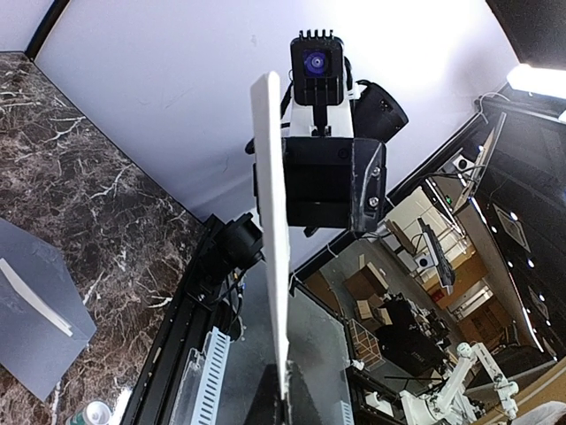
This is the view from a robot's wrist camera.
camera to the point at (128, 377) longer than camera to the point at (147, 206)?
No
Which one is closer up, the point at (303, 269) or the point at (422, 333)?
point at (303, 269)
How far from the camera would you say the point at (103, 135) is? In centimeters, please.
63.4
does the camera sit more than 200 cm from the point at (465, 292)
Yes
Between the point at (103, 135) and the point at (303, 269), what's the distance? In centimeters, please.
63.3
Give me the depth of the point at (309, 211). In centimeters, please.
22.9
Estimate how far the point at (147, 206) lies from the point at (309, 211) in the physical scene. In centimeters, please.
46.4
